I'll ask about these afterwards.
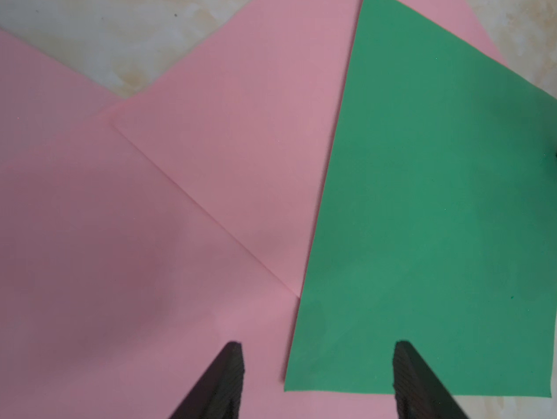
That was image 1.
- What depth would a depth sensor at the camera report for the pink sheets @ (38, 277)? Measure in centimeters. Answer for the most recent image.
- 11.5 cm
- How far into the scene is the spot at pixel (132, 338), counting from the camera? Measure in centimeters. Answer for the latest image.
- 12.2 cm
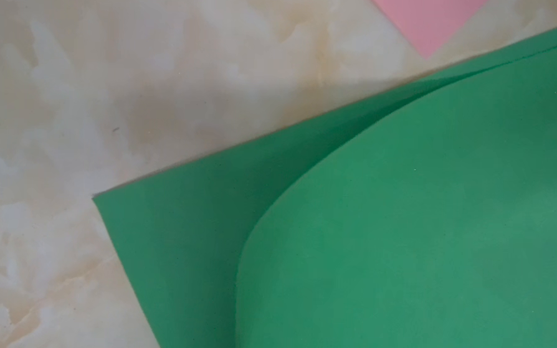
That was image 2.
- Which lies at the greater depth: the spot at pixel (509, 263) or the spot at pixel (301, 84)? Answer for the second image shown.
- The spot at pixel (509, 263)
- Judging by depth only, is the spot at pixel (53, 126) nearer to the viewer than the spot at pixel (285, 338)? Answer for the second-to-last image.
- Yes
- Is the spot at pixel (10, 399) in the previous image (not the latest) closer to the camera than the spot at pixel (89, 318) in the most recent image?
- Yes
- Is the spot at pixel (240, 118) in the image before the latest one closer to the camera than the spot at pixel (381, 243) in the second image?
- Yes
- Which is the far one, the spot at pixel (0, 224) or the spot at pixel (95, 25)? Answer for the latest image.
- The spot at pixel (0, 224)
